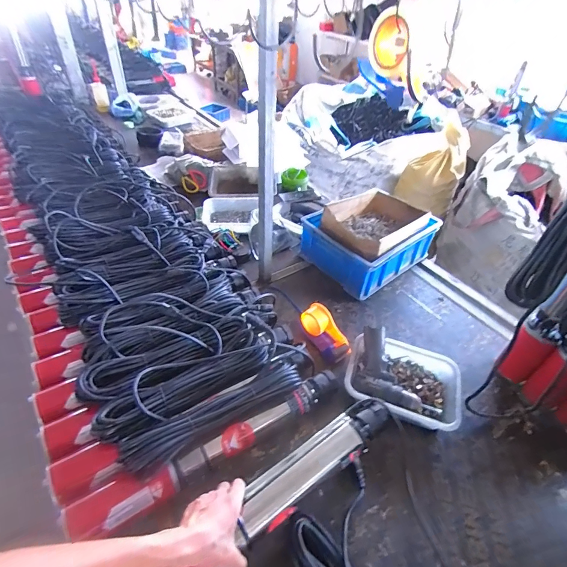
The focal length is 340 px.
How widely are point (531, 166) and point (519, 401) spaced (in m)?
1.895

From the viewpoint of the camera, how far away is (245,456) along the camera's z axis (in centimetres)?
70.4

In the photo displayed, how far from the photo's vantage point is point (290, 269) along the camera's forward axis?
3.717 ft

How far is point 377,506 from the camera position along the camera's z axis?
0.662 m

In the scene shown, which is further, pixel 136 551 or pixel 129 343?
pixel 129 343

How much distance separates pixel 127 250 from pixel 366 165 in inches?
74.92

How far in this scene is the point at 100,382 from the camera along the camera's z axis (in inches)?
26.90

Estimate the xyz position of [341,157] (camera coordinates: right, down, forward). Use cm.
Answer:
(44.1, -95.4, 249.9)

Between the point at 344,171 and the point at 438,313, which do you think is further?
the point at 344,171

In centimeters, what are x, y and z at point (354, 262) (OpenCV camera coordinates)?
(21.2, -6.5, 100.3)

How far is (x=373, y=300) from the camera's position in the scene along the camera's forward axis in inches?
42.17

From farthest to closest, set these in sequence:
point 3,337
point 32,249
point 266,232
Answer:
point 3,337
point 32,249
point 266,232

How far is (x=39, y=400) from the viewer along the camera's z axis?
71.1cm

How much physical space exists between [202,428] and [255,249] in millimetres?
641

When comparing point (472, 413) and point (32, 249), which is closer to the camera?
point (472, 413)

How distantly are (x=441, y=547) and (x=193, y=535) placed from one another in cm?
44.6

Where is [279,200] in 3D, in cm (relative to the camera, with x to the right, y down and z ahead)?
(-1.5, -34.2, 137.8)

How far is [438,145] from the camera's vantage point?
2215 mm

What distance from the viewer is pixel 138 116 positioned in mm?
2170

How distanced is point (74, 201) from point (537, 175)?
253.0 cm

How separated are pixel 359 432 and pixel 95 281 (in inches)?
28.31

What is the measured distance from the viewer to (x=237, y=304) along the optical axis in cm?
87.3

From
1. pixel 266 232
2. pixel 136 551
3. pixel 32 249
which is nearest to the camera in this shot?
pixel 136 551
